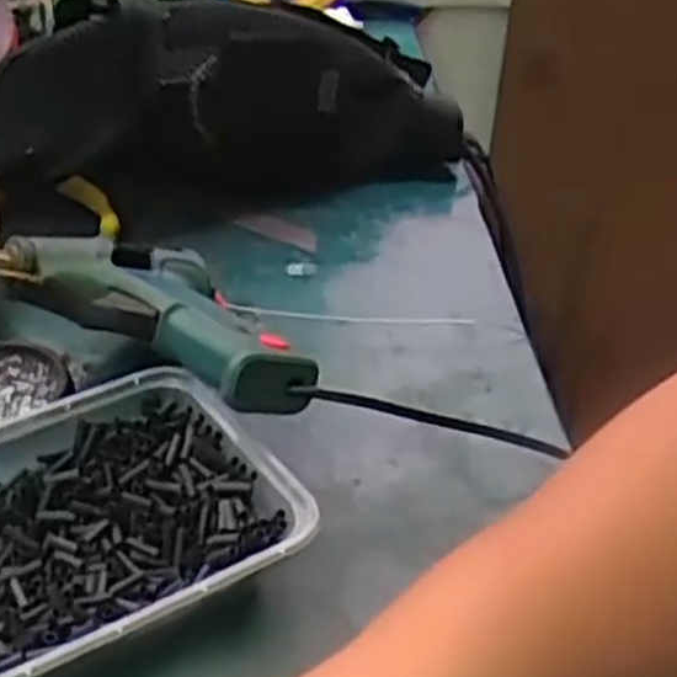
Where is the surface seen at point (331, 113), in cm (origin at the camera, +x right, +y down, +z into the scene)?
(-0.4, -12.5, 56.4)

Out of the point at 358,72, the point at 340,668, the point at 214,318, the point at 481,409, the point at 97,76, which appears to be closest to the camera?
the point at 340,668

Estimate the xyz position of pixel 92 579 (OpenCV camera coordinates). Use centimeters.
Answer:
(-8.8, 8.6, 33.9)

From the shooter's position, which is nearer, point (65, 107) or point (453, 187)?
point (65, 107)

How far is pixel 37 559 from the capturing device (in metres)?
0.341

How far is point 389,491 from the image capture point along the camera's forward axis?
1.322 ft

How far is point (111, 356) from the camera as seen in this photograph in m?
0.459

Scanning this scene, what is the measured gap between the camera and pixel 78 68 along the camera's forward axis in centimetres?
49.0

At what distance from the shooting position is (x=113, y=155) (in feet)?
1.721

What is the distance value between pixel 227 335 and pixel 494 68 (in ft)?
1.626

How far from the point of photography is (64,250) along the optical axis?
16.63 inches

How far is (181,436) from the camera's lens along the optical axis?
0.376 m

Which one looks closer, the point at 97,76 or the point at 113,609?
the point at 113,609

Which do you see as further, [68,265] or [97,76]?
[97,76]

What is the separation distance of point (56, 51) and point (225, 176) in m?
0.122

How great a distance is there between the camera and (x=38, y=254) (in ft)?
1.373

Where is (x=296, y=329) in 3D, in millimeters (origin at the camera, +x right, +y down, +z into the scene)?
(-21, -4, 473)

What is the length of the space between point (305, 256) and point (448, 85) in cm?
35.3

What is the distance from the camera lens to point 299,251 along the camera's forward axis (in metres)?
0.530

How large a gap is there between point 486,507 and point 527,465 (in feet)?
0.088

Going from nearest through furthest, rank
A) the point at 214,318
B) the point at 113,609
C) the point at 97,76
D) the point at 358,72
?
the point at 113,609
the point at 214,318
the point at 97,76
the point at 358,72

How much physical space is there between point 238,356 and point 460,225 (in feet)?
0.775

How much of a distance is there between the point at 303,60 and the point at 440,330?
0.176 metres
